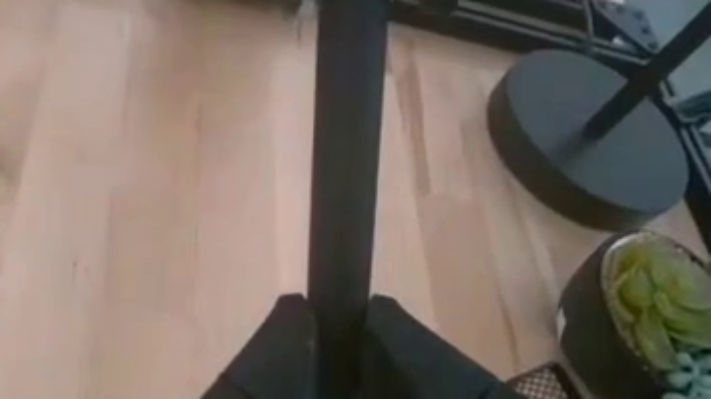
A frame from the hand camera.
1. Who is nearer to the camera, the spot at 167,145 or the spot at 523,15?
The spot at 167,145.
2. What is the Euclidean distance between the spot at 286,39 and the spot at 523,15 (mm)?
Approx. 223 mm.
3. closest to cam between the spot at 286,39 and the spot at 141,345?
The spot at 141,345.
4. depth of the spot at 227,203
I need it in mm.
Approx. 366 mm.
5. Could you check which is nearer to the camera, the spot at 296,389 or the spot at 356,165?
The spot at 296,389.
